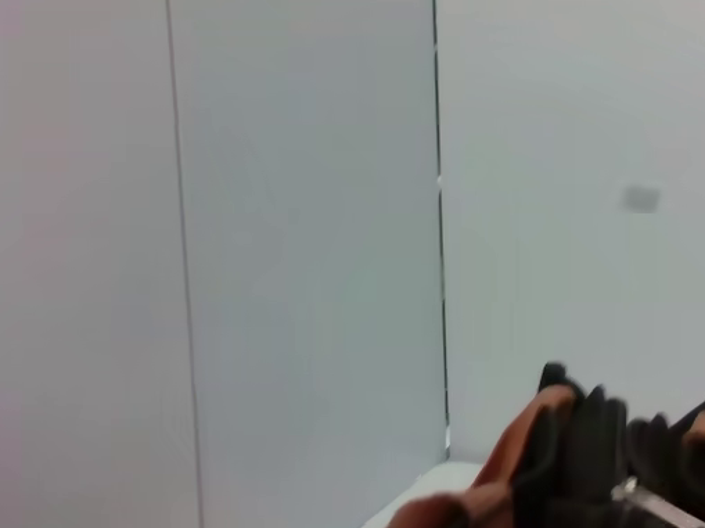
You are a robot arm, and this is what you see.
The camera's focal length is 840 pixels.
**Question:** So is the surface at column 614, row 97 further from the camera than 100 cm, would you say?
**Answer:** no

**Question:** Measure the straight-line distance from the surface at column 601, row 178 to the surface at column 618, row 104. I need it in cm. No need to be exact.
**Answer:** 7 cm

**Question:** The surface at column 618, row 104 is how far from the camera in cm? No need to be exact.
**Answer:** 77 cm

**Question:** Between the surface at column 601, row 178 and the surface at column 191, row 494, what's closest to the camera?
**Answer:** the surface at column 191, row 494

